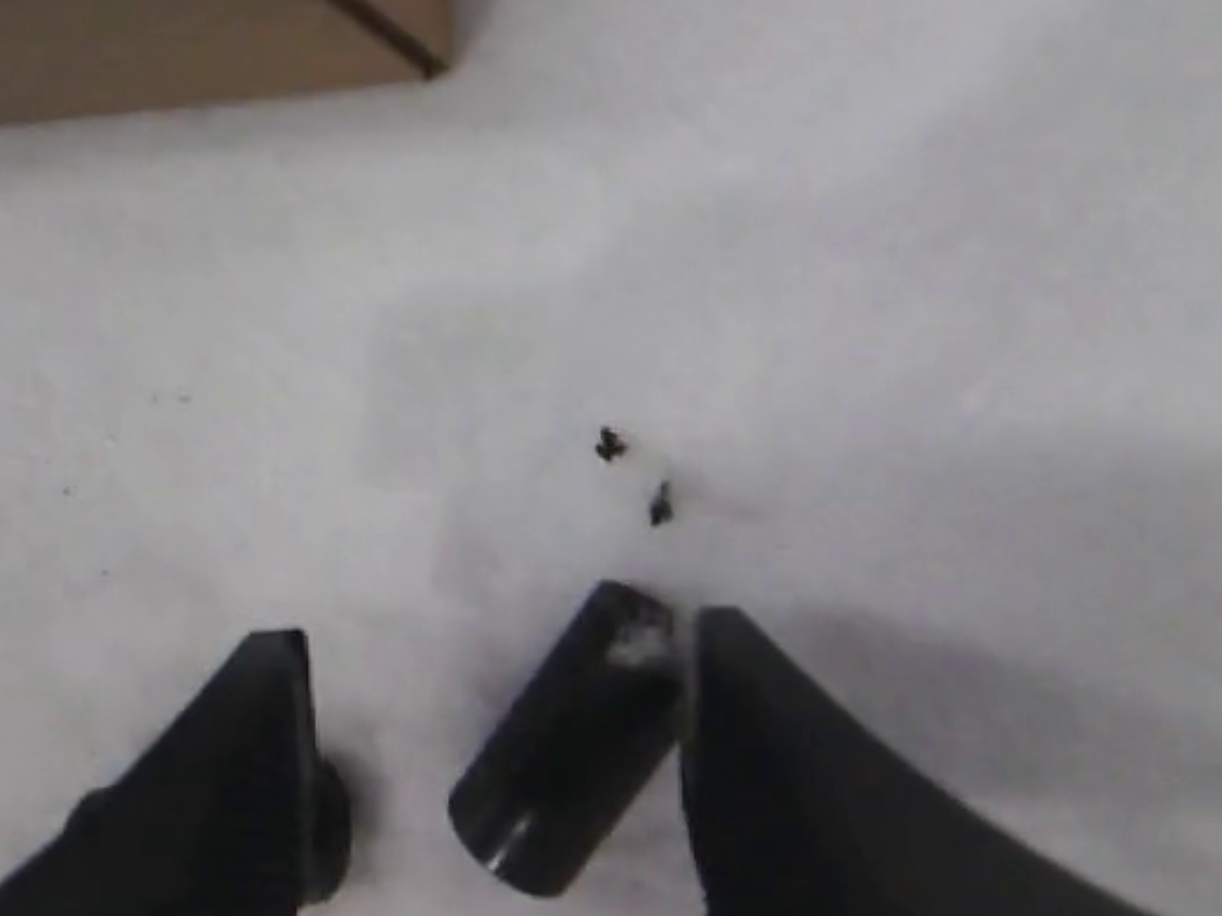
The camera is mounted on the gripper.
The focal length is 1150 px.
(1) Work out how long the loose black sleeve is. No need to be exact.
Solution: 4 cm.
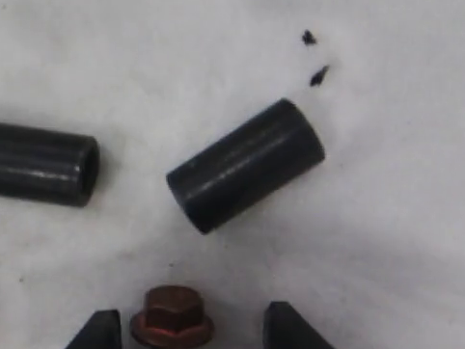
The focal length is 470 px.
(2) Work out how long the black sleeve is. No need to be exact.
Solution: 3 cm.
